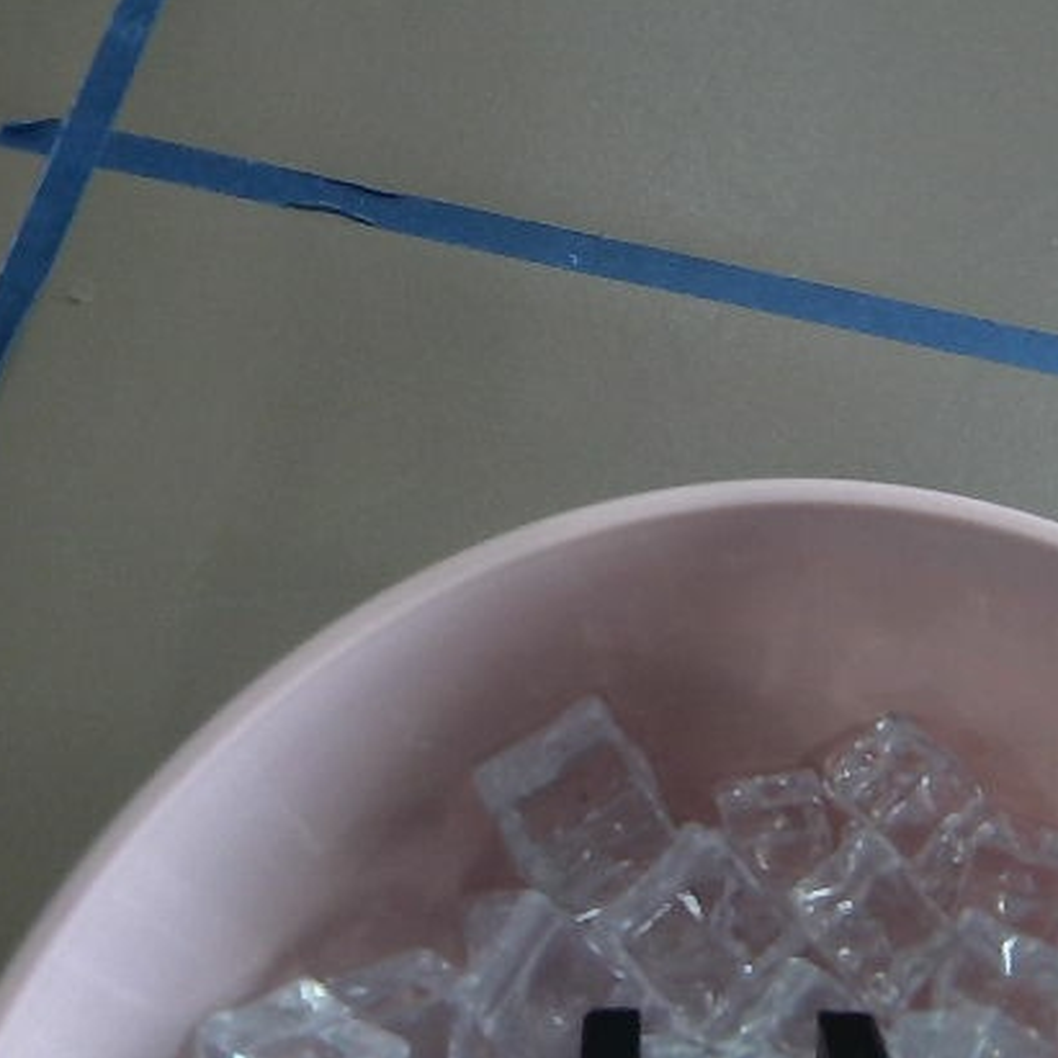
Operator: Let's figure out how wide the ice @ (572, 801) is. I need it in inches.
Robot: Around 1.1 in across.
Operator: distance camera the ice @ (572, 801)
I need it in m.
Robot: I'd estimate 0.192 m.
